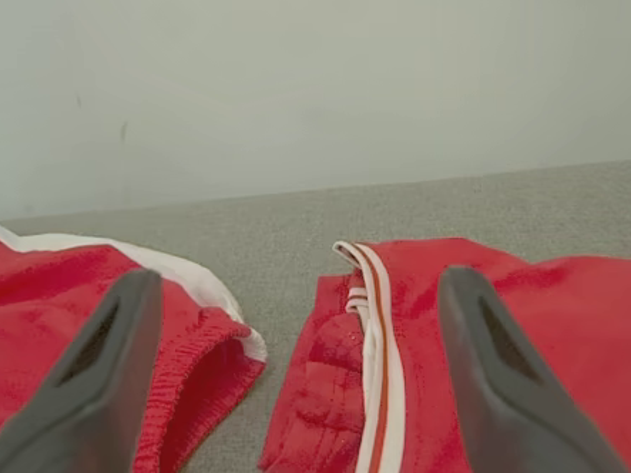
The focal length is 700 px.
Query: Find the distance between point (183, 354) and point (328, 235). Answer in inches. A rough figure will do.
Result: roughly 6 inches
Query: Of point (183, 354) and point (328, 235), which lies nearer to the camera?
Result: point (183, 354)
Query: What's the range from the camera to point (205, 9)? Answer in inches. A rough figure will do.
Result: roughly 23 inches
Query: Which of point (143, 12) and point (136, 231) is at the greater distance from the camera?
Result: point (143, 12)
